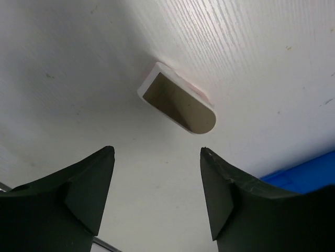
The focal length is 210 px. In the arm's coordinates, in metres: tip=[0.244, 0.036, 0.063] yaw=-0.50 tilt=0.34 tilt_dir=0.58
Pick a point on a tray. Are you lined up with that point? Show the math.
Tray: at (309, 170)
Spot straight below the gripper: (149, 113)
Offset right in the image: about 0.193 m
Offset up in the image: about -0.088 m
Image right, in the arm's axes = (cos(yaw), sin(yaw)) = (cos(-0.50), sin(-0.50)) = (0.878, -0.479)
Image up, in the arm's axes = (-sin(yaw), cos(yaw)) = (0.479, 0.878)
Move = offset right * image right + offset up * image up = 0.193 * (0.878, -0.479) + (-0.088) * (0.479, 0.878) = (0.127, -0.170) m
Target = tip + move = (0.244, 0.036) + (0.127, -0.170) = (0.371, -0.134) m
Length of the move = sqrt(0.127^2 + (-0.170)^2) = 0.212 m
Lined up (within 0.02 m)? 0.212 >= 0.02, so no
